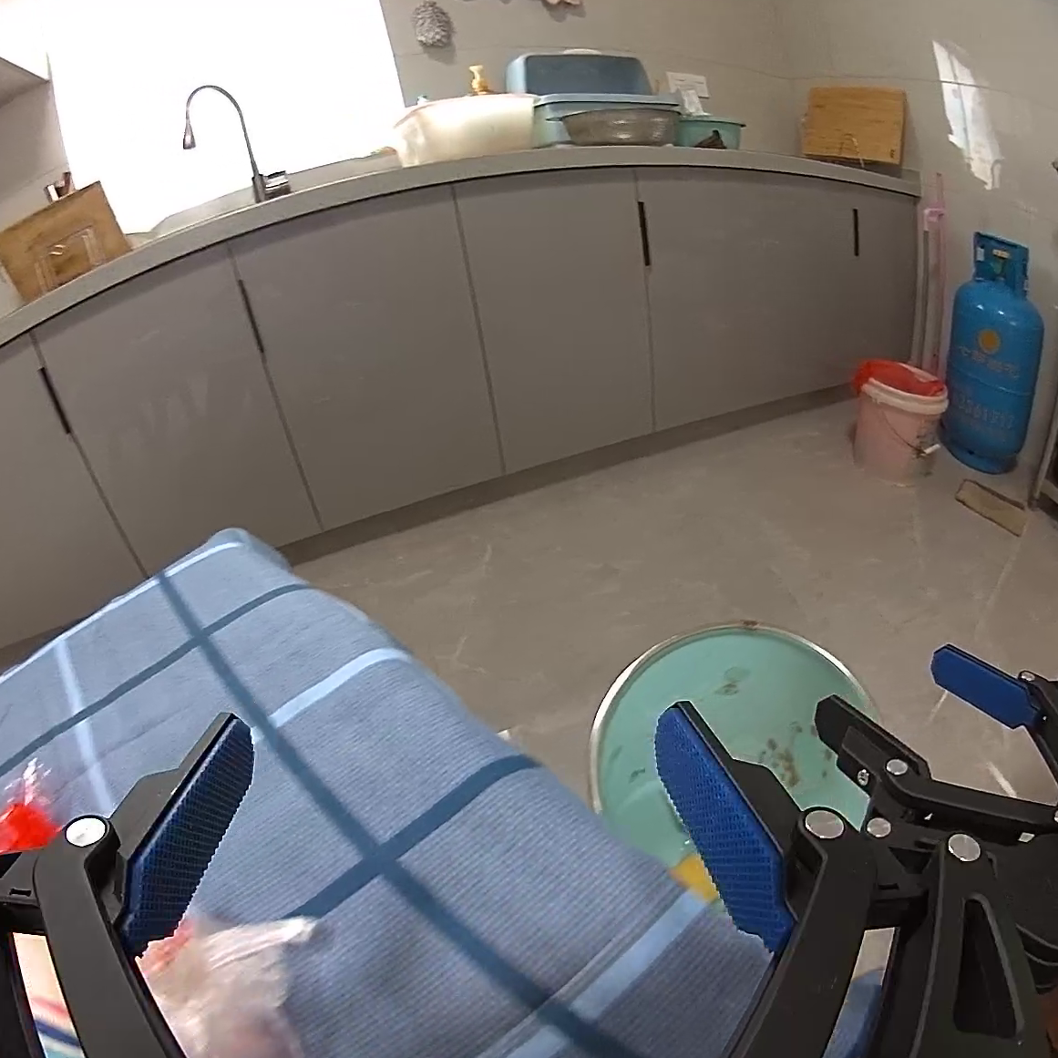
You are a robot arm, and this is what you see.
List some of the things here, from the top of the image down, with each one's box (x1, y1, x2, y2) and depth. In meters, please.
black faucet: [182, 84, 291, 203], 1.138 m
white plastic basin: [393, 94, 535, 166], 0.821 m
metal bowl: [561, 107, 679, 146], 0.935 m
red plastic bag: [851, 359, 945, 396], 1.027 m
pink trash bucket: [852, 360, 948, 485], 0.947 m
green round basin: [590, 622, 876, 868], 0.401 m

